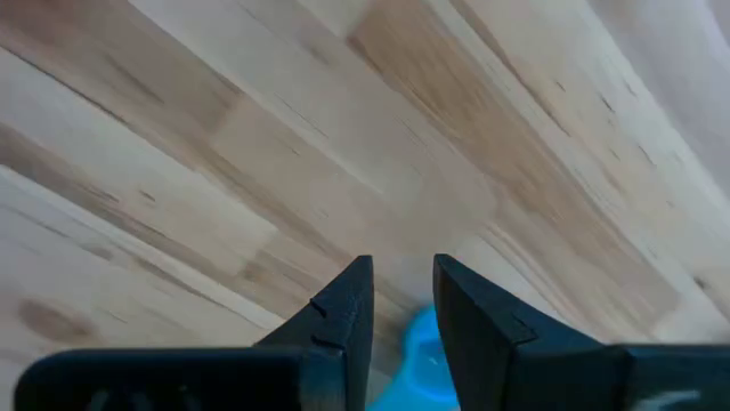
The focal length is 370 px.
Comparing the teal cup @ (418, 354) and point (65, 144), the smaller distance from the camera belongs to point (65, 144).
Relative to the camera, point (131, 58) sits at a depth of 15.0 cm.
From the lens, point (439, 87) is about 17.7 cm away.
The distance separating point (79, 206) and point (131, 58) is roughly 7.2 cm.
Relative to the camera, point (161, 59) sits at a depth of 15.2 cm.
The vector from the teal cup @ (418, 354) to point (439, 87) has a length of 14.2 cm.
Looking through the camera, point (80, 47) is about 14.6 cm away.
